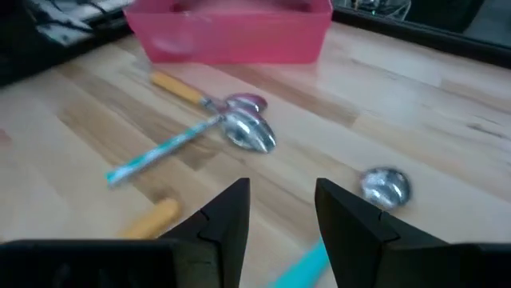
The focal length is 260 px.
Question: With one ping from a sonar on the camera, would it pick up the echo off the teal handle seen at (311, 267) before the one off the orange handle seen at (168, 82)?
Answer: yes

Question: If I drag the orange handle seen at (168, 82) straight away from the teal handle seen at (311, 267), which way does it move in the image, left or right?
Answer: left

Question: To shift the view from the teal handle seen at (311, 267) toward the teal-striped handle seen at (140, 161), should the camera pan left or right?
Answer: left

